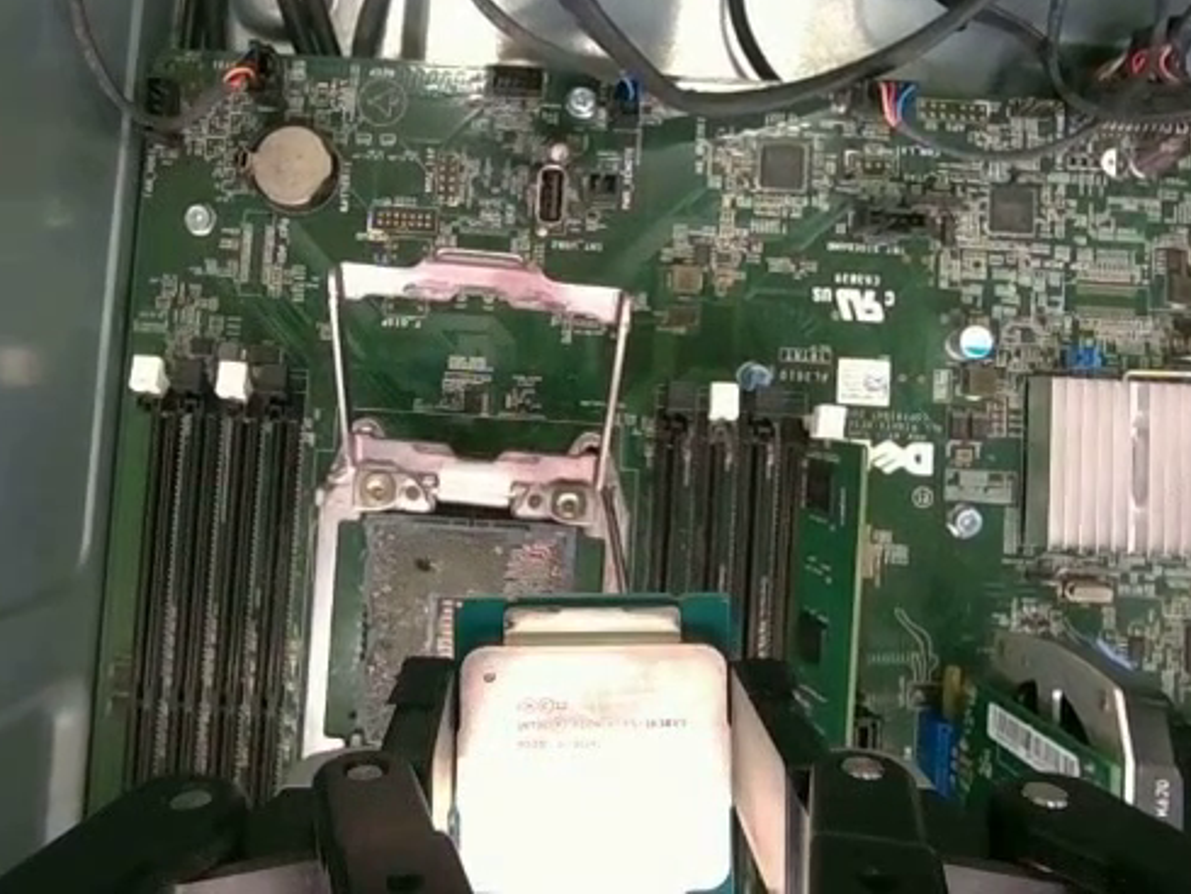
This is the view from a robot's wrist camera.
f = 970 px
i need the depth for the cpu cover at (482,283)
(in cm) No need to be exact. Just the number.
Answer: 24
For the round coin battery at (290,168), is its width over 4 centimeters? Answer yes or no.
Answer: No.
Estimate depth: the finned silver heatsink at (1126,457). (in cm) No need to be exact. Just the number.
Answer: 22
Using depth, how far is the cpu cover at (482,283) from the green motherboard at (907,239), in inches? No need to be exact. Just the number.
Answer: 4
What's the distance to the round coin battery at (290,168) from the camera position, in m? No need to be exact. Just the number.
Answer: 0.24
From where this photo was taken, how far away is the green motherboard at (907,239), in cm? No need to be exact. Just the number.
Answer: 24
